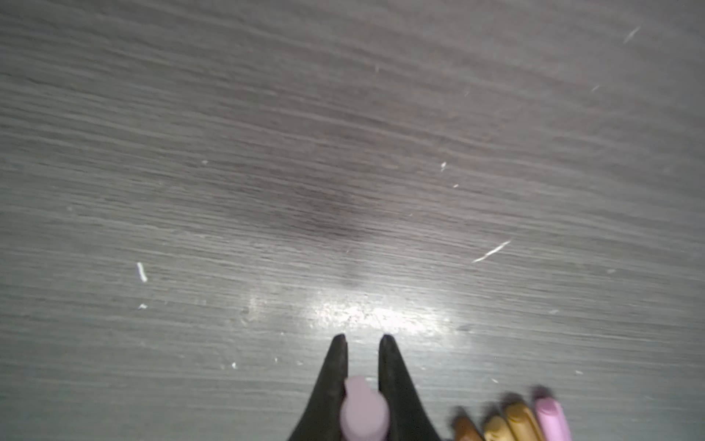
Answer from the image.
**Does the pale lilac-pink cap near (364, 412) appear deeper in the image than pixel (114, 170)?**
nope

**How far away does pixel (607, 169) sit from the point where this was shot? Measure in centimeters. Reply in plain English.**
Seen from the camera, pixel (607, 169) lies at a depth of 14.0 cm.

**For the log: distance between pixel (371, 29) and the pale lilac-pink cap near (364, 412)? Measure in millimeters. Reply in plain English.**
The real-world distance between pixel (371, 29) and the pale lilac-pink cap near (364, 412) is approximately 136 mm.

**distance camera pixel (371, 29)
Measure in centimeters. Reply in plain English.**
The range from the camera to pixel (371, 29) is 11.3 cm.

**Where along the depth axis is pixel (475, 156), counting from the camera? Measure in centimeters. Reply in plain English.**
The distance from the camera to pixel (475, 156) is 13.0 cm.

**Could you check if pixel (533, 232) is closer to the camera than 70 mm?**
nope

